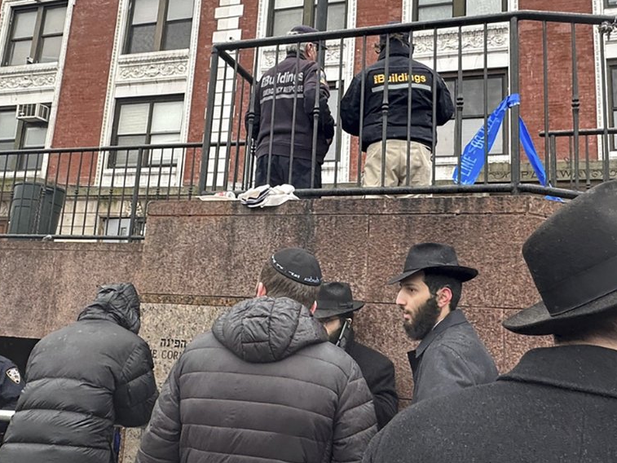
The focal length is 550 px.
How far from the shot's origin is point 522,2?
591 inches

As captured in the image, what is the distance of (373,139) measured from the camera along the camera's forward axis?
4.35m

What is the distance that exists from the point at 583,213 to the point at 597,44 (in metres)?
14.9

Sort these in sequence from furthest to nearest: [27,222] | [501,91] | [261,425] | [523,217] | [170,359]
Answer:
[501,91] > [27,222] > [170,359] > [523,217] > [261,425]

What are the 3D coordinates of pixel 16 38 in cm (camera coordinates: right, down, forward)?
(-1049, -694, 2020)

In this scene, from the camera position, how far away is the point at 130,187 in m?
15.5

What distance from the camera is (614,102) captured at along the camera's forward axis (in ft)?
46.0

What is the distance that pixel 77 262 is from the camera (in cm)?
604

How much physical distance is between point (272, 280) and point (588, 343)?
1.63 metres

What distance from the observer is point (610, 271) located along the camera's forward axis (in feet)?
3.74

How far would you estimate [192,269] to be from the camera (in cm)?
420

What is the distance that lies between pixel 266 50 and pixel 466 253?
14.5 metres

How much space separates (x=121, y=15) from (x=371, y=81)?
1721 cm

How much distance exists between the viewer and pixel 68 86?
18.9 meters

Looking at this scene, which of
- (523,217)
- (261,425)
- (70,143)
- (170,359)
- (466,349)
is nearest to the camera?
(261,425)

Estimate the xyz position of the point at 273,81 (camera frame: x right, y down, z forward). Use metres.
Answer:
(-0.30, -1.28, 4.68)

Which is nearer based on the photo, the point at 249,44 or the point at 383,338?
the point at 383,338

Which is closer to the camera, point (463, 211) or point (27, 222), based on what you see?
point (463, 211)

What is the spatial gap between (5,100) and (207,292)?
18862mm

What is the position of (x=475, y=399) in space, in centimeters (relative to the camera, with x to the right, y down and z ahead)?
(34, 34, 111)

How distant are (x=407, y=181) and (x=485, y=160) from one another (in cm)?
55

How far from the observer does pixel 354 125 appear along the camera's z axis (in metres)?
4.56

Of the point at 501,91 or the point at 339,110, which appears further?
the point at 501,91
